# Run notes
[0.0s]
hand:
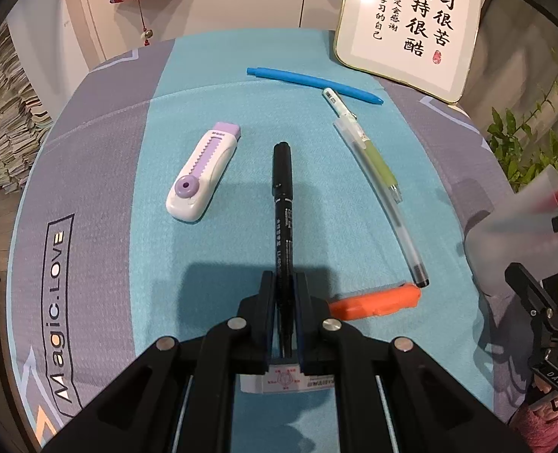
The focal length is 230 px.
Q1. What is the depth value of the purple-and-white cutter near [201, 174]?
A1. Roughly 5.4 inches.

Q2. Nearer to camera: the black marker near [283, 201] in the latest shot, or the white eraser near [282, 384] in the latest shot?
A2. The white eraser.

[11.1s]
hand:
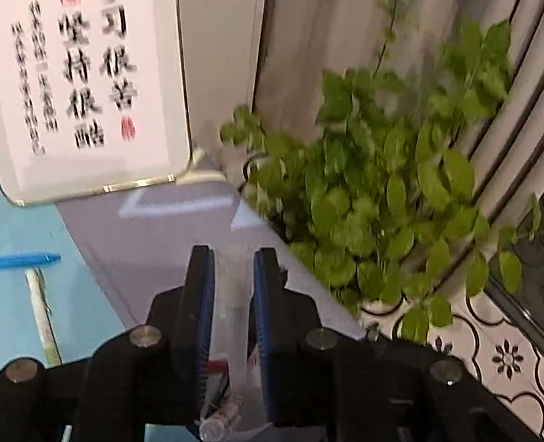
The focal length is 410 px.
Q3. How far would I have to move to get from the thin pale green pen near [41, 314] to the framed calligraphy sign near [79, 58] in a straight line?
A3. Roughly 8.6 inches.

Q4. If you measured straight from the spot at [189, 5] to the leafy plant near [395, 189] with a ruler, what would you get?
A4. Roughly 19.5 inches.

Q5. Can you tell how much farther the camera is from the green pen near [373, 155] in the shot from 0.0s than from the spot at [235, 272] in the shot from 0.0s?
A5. Roughly 1.2 inches.

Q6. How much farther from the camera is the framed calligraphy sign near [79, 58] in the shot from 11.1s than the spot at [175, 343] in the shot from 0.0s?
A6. 9.1 inches.

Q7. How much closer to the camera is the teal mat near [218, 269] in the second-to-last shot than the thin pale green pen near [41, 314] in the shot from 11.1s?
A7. 6.0 inches.

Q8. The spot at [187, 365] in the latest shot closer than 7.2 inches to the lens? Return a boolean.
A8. True

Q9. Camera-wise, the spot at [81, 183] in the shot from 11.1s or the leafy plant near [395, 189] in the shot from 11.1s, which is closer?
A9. The spot at [81, 183] in the shot from 11.1s.

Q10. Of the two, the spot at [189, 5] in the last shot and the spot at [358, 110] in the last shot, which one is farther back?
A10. The spot at [189, 5] in the last shot.

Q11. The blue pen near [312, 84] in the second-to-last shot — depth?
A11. Roughly 7.8 inches.

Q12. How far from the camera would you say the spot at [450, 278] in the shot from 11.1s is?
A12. Roughly 29.9 inches.

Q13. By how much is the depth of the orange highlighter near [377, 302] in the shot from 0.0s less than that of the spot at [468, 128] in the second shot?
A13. 19.3 inches.

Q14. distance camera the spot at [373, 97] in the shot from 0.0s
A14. Roughly 7.7 inches.

